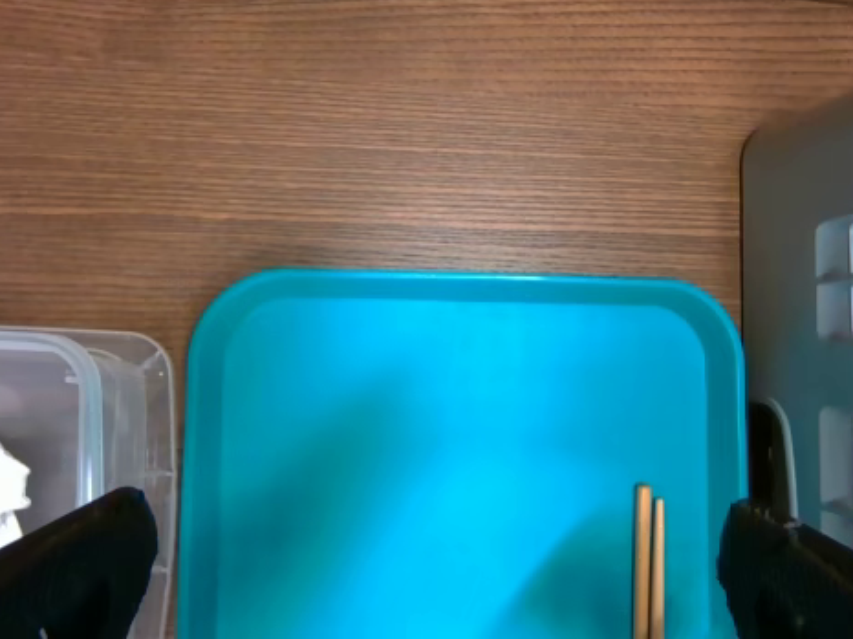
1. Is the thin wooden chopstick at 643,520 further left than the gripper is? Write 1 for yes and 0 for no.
0
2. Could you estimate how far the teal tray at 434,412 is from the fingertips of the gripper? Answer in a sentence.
It's 22.7 cm.
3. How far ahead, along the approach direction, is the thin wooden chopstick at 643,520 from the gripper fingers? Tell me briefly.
Approx. 17.5 cm.
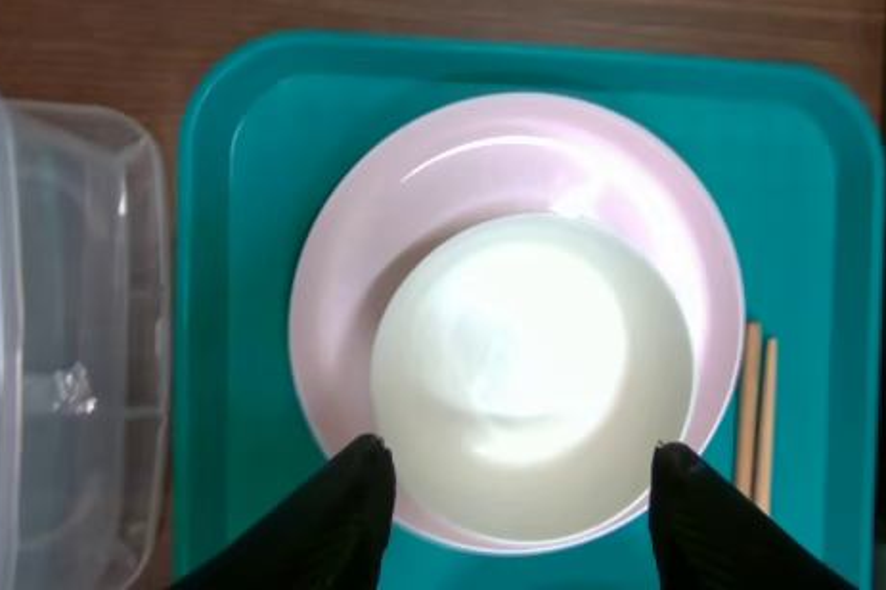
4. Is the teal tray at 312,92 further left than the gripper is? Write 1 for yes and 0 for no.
1
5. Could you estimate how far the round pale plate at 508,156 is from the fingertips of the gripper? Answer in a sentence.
It's 17.9 cm.
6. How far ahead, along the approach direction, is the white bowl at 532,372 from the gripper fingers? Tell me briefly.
Approx. 14.6 cm.
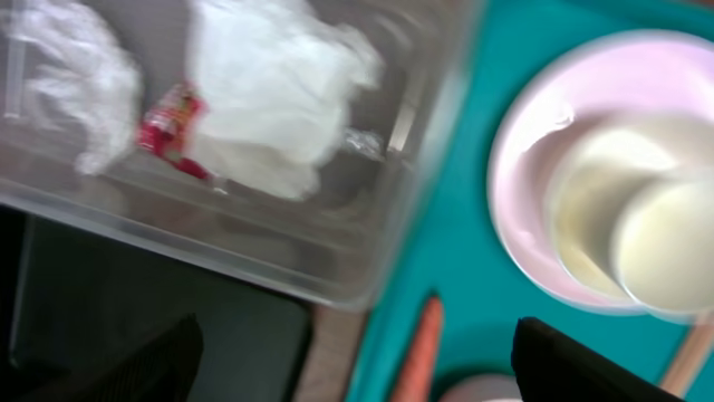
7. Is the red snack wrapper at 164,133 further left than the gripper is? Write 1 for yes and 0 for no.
1
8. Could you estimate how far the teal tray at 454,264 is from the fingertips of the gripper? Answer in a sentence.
It's 20.3 cm.
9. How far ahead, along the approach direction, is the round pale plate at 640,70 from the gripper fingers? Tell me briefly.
Approx. 17.8 cm.
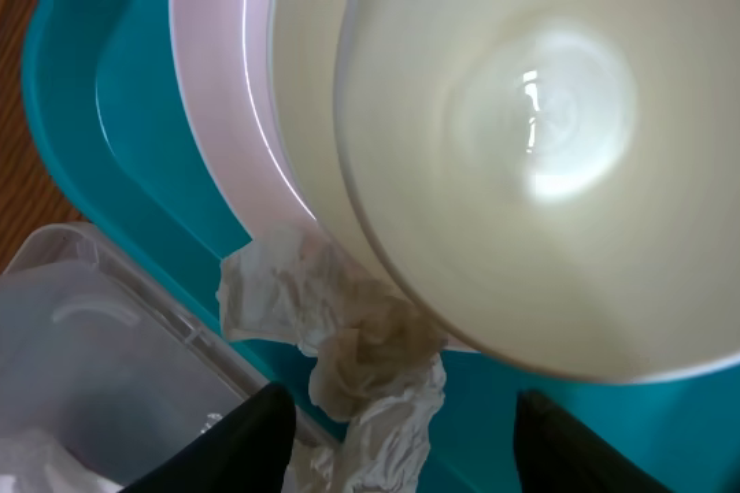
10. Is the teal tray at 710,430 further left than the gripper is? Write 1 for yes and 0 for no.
0
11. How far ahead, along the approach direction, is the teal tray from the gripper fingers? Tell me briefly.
Approx. 4.5 cm.
